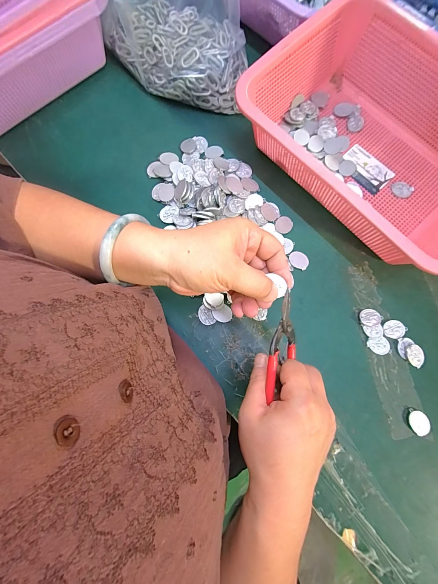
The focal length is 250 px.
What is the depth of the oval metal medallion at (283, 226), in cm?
32.7
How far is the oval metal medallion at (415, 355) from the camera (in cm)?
29.3
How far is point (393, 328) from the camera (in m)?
0.296
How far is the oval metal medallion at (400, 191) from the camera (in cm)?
33.2
